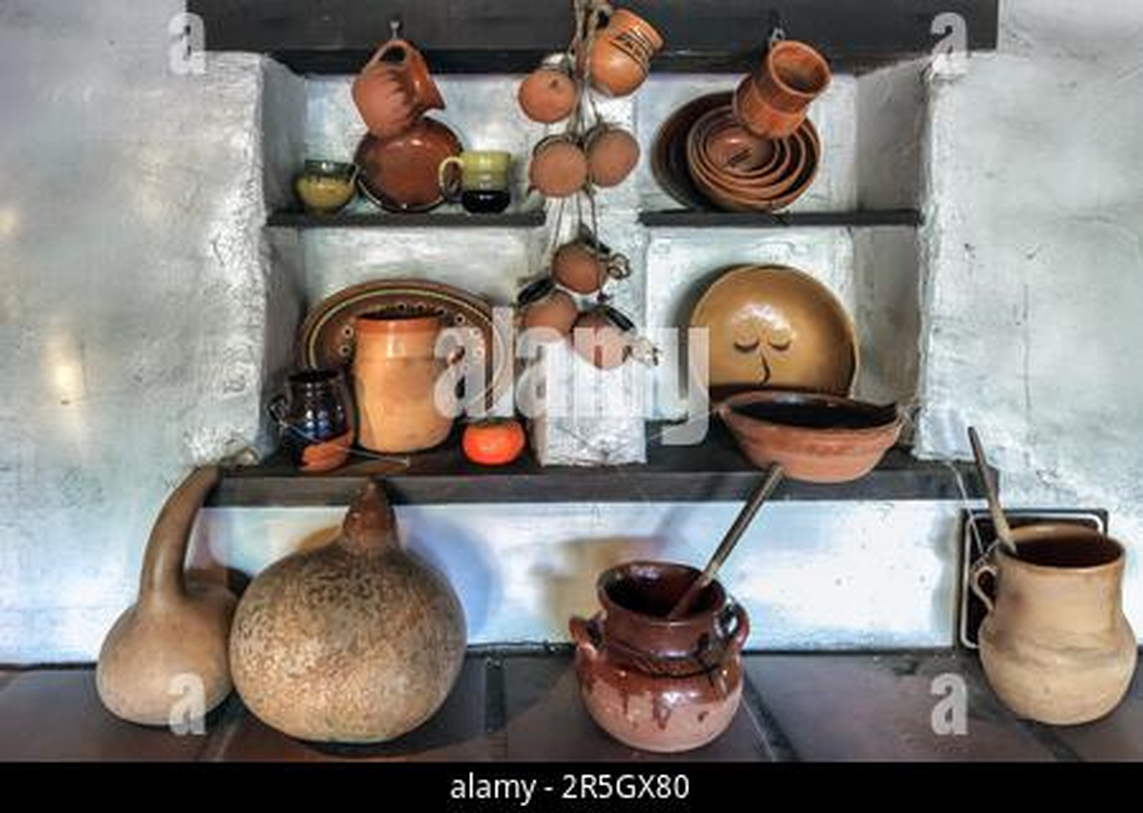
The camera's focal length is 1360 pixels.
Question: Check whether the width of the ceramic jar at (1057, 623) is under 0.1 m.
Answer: no

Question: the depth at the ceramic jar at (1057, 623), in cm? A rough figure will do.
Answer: about 153 cm

